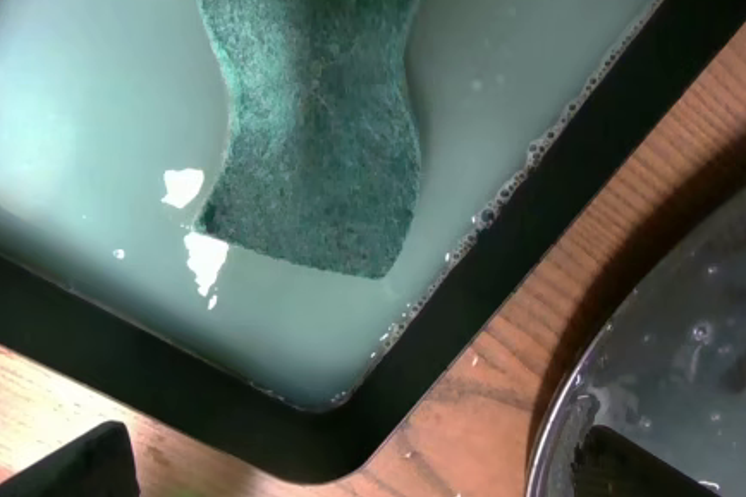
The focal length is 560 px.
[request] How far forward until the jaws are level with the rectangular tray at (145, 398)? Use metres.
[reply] 0.090 m
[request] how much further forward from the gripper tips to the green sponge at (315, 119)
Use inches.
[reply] 3.7 in
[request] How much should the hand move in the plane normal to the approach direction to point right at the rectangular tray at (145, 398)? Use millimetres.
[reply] left by 77 mm, down by 65 mm
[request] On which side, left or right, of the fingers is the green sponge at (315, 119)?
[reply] left
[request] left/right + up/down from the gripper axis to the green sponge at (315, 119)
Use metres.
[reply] left by 0.011 m, up by 0.036 m
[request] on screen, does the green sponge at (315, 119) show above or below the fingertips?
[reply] above
